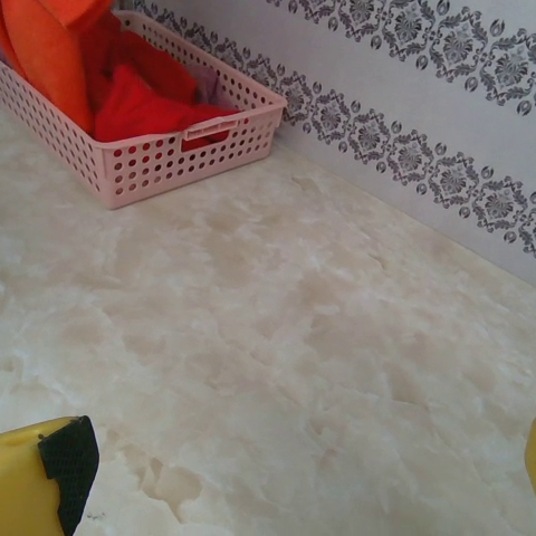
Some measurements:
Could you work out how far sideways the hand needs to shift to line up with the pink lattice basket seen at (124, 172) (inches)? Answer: Left: 7.1in
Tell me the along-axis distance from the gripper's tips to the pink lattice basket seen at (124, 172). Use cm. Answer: Roughly 36.1cm
